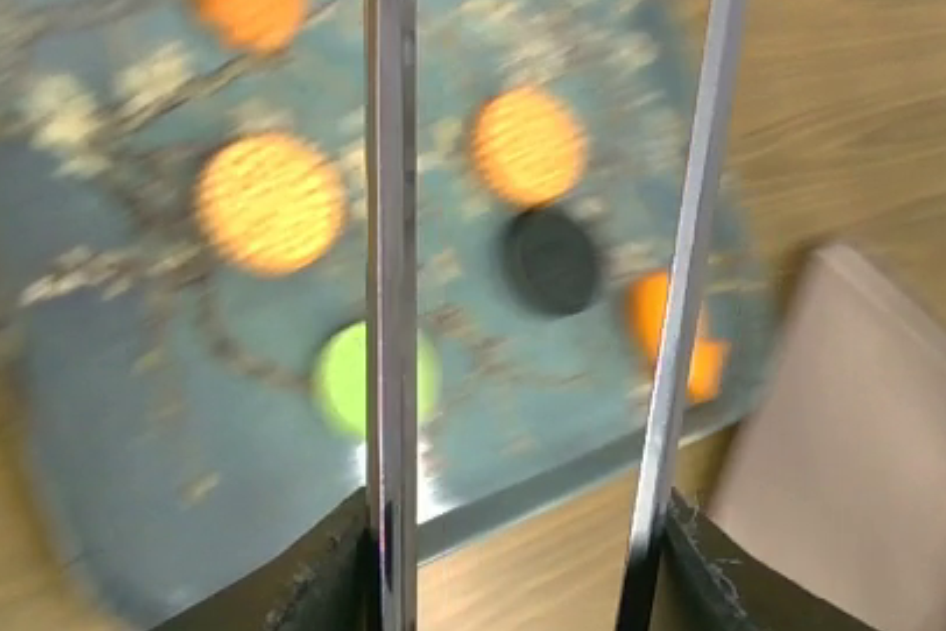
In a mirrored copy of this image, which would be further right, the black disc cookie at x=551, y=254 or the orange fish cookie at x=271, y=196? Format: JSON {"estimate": "the orange fish cookie"}
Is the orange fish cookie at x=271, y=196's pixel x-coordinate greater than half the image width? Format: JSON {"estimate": "no"}
